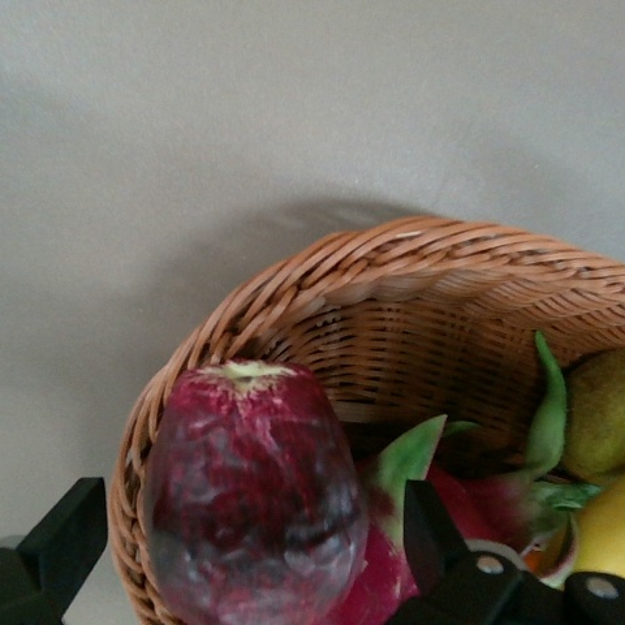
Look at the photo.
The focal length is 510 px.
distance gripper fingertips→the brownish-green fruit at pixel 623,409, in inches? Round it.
7 inches

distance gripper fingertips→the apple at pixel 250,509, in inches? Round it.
1 inch

